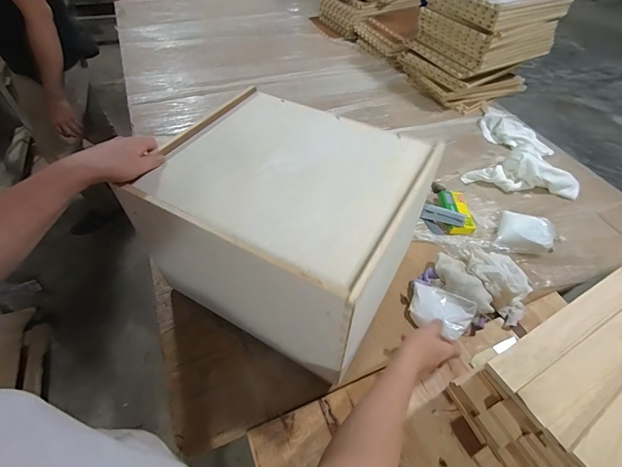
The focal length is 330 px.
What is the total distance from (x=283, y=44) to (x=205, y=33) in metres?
0.35

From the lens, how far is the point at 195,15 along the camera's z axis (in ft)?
5.10

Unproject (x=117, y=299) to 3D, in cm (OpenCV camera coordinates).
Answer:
(-87.2, 29.7, 150.2)

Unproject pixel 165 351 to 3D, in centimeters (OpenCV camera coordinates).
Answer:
(-26.4, 21.4, 60.8)

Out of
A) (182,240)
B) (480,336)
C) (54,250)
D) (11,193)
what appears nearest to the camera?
(11,193)

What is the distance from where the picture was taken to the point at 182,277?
0.60 meters

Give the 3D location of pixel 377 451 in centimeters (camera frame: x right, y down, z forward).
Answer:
(7.2, 23.5, 36.0)

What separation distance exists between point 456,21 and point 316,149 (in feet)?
2.65

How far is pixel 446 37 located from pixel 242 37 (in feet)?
2.79

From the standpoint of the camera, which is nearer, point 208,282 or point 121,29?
point 208,282

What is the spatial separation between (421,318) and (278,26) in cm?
146.7

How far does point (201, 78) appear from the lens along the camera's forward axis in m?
1.19

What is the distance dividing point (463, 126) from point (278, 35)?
0.92 m

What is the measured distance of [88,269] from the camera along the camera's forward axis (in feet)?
5.19

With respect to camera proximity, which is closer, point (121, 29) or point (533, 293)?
point (533, 293)

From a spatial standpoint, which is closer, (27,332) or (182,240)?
(182,240)

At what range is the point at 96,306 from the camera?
59.04 inches

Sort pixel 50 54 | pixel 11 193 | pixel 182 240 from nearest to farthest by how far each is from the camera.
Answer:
1. pixel 11 193
2. pixel 182 240
3. pixel 50 54

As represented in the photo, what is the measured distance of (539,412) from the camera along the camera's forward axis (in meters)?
0.38

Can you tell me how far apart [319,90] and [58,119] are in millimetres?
929

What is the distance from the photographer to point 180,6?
5.251 feet

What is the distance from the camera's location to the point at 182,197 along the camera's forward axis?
0.48m

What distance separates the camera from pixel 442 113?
115.2 cm
